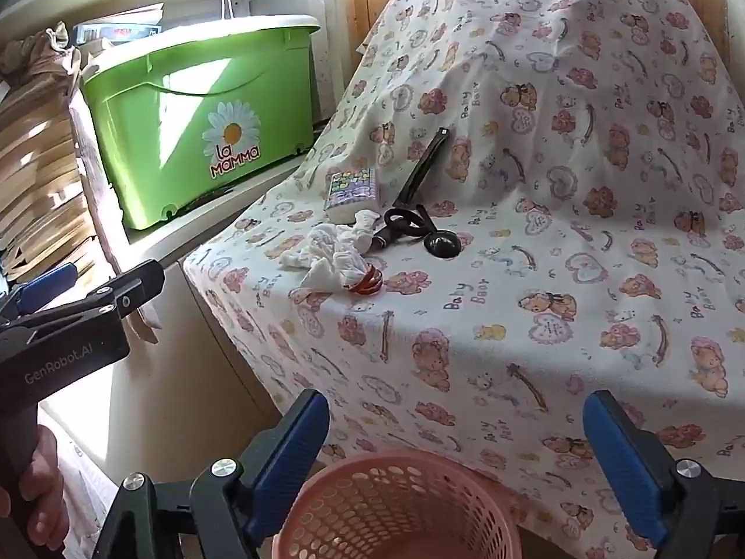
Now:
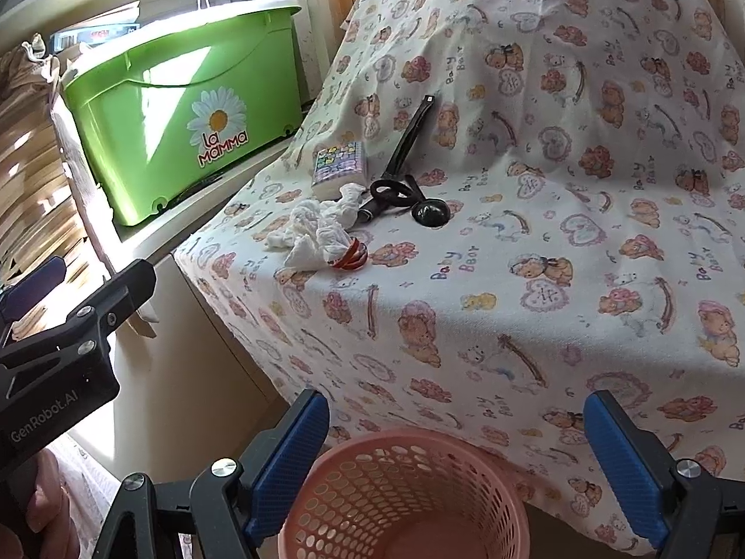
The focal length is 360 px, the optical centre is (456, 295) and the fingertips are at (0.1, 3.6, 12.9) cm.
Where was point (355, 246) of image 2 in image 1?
[371, 272]
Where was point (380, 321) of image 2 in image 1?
[394, 346]
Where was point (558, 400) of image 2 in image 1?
[558, 426]
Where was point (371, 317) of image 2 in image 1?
[385, 341]
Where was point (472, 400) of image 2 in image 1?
[475, 424]
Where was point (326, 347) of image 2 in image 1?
[334, 367]
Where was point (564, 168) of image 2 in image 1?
[569, 207]
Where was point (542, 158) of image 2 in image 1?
[550, 196]
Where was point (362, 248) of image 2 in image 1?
[377, 275]
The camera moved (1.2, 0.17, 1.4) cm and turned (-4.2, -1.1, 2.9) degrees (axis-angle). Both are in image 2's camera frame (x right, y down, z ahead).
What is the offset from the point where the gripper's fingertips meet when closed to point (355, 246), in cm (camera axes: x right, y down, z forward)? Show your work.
Same point in image 1: (371, 272)
Lens distortion: too large to triangulate
Depth ≈ 23.4 cm
Right of the camera ≈ -6.8 cm
Down from the camera ≈ -3.3 cm
Offset = (right, down, depth) − fingertips = (-6.8, -3.3, 23.4) − (0.1, 3.6, 12.9) = (-6.9, -6.9, 10.5) cm
If I closed now, would that point be between the fingertips? no
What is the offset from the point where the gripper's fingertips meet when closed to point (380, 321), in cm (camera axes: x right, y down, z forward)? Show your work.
Same point in image 1: (394, 346)
Lens distortion: small
Without the rotation = (394, 346) rotated by (4.2, 1.1, -2.9) degrees = (404, 322)
Shift in x = 404 − 380 = 24 px
Pixels from centre = 404 − 456 = -52 px
Depth = (focal length × move right − pixels from centre × move ahead) / shift = (360 × 1.2 − (-52) × 1.4) / 24 = (432 − (-72.8)) / 24 = 504.8 / 24 = 21.0 cm
Right of the camera = (x − centre x) × depth / focal length = (380 − 456) × 21.0 / 360 = -4.4 cm
Down from the camera = (y − centre y) × depth / focal length = (321 − 295) × 21.0 / 360 = 1.5 cm
Offset = (right, down, depth) − fingertips = (-4.4, 1.5, 21.0) − (0.1, 3.6, 12.9) = (-4.5, -2.1, 8.1) cm
If I closed now, would that point be between the fingertips? no
